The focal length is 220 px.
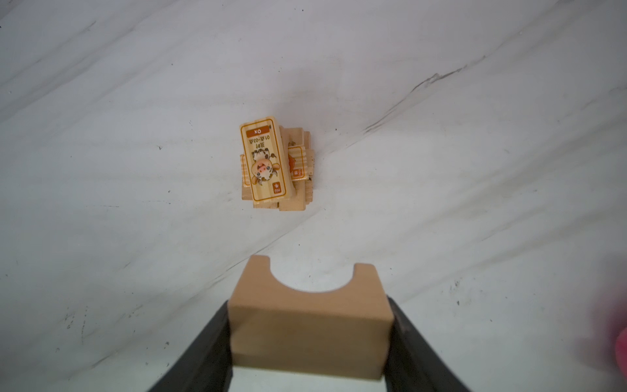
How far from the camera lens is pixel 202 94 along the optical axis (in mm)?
269

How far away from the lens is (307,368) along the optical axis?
8.2 centimetres

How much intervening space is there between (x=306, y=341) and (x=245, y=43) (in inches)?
11.37

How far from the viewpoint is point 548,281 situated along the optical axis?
224mm

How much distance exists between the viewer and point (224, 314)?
8.2 cm

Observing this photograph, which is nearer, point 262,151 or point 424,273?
point 262,151

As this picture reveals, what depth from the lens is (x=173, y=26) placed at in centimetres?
27.3

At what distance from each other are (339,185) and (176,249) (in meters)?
0.214

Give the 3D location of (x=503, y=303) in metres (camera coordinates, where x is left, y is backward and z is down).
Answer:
(-0.206, -0.229, 0.115)

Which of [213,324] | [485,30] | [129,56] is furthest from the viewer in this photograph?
[129,56]

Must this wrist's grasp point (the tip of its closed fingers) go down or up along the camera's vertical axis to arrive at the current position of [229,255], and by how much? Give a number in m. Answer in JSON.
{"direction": "down", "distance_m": 0.029}

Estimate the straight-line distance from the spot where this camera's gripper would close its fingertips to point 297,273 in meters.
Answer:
0.167

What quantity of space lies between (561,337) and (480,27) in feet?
1.015

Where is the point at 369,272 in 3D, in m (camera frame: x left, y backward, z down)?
(-0.029, -0.099, 0.036)

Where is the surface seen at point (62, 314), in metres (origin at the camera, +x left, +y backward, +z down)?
(0.327, -0.293, 0.162)

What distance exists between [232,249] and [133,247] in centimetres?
13.4

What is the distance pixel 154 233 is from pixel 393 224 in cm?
29.1

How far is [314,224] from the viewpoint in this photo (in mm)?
252

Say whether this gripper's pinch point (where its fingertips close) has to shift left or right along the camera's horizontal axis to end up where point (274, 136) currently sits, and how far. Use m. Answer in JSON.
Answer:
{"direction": "left", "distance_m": 0.023}

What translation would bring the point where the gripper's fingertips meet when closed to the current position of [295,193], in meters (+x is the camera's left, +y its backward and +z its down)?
(0.009, -0.104, -0.044)

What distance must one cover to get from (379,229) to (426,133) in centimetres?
11.0

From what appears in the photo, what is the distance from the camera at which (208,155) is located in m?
0.268

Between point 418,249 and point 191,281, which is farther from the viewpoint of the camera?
point 191,281

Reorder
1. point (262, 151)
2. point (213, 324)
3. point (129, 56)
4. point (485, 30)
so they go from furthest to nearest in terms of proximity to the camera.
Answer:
point (129, 56) > point (485, 30) > point (262, 151) > point (213, 324)

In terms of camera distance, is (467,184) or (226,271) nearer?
(467,184)

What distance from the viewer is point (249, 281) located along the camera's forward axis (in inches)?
3.43

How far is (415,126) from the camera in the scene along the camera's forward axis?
9.41 inches
